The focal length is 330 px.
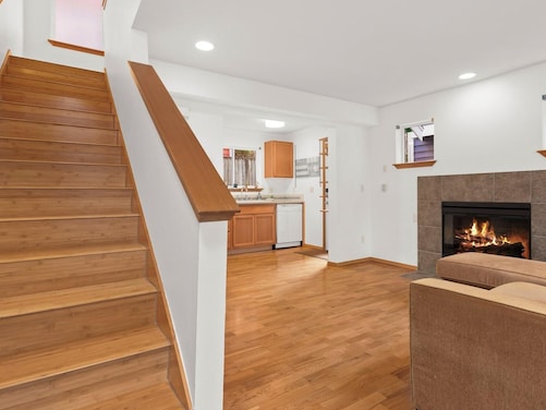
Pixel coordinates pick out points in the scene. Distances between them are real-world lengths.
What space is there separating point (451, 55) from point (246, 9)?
2.00m

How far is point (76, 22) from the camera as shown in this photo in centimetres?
501

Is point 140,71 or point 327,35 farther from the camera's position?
point 327,35

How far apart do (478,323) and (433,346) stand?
0.26 metres

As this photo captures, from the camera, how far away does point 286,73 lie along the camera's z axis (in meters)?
3.52

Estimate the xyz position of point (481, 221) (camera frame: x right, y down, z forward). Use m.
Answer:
(2.51, 0.20, 3.96)

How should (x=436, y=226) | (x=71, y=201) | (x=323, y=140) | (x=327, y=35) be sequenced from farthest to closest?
(x=323, y=140), (x=436, y=226), (x=327, y=35), (x=71, y=201)

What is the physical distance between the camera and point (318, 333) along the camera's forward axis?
261cm

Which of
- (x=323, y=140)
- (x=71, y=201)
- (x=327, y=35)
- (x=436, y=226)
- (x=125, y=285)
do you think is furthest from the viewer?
(x=323, y=140)

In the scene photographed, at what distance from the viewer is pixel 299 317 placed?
2.93 meters

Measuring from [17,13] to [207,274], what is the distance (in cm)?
452

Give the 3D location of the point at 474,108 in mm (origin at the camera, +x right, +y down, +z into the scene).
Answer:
(2387, -1145, 3858)

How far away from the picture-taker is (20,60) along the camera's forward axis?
3.41 metres

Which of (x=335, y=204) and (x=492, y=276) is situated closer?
(x=492, y=276)

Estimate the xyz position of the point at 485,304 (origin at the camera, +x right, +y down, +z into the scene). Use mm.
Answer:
(861, 402, 1342)

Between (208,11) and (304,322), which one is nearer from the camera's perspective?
(208,11)

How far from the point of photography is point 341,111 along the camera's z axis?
15.0ft

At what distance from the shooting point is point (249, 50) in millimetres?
2959

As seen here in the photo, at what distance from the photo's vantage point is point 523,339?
1226 millimetres

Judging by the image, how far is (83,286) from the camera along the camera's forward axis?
1.75m

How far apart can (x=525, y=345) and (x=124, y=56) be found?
3.17m

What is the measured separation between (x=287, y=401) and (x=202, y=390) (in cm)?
65

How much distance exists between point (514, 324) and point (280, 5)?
225cm
